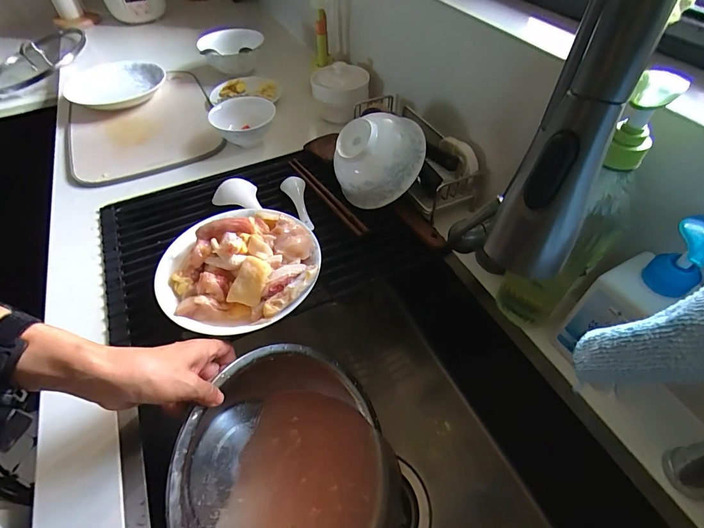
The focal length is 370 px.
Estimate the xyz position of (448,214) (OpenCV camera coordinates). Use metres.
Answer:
(0.146, -0.074, 0.554)

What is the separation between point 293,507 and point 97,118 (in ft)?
2.749

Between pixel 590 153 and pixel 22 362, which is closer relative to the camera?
pixel 590 153

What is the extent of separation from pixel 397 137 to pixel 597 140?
369mm

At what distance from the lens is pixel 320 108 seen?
2.451 feet

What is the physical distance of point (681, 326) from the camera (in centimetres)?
14.0

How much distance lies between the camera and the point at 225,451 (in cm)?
47.6

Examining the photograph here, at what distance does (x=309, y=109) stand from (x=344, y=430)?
2.039ft

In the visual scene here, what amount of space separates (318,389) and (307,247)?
0.206 meters

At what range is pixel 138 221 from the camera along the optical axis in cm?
58.2

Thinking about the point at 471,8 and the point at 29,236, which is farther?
the point at 29,236

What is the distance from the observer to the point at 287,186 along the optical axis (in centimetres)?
59.9

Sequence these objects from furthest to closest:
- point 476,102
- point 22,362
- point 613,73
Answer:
point 476,102
point 22,362
point 613,73

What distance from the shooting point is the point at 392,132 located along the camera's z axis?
20.79 inches

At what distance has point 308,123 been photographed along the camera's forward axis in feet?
2.626

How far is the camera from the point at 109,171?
0.659 metres

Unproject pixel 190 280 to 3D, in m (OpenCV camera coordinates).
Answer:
(-0.198, 0.021, 0.450)

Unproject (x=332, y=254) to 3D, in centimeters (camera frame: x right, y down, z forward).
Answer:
(-2.8, -1.5, 52.7)

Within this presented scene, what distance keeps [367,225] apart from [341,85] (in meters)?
0.372

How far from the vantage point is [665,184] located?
33.0 centimetres

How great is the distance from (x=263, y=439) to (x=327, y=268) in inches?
9.88

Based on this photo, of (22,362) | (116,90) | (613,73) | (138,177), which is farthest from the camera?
(116,90)

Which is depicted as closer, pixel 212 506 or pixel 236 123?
pixel 212 506
